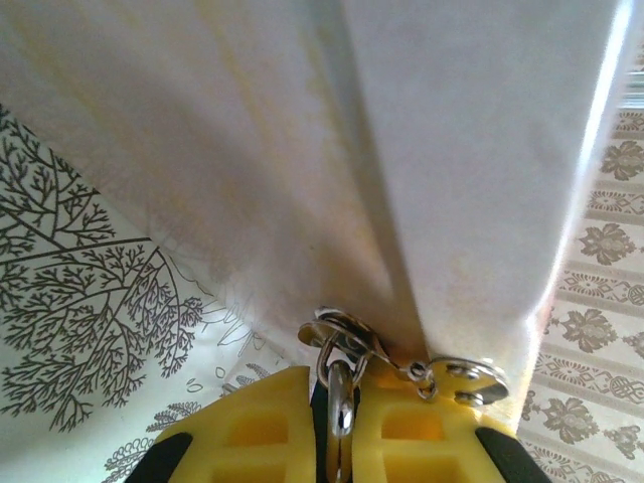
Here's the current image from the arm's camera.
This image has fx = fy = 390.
The key @ (341,397) has a depth from the camera of 6.6 centimeters.
The distance between the camera and pixel (612,381) comes out to 58.2 centimeters.
From where the picture was taken, pixel (29,197) is about 7.3 centimeters away.
The depth of pixel (383,432) is 6.9 centimeters.
The depth of pixel (55,274) is 7.9 centimeters.
From the viewpoint of this photo, pixel (447,366) is 6.7 centimeters away.
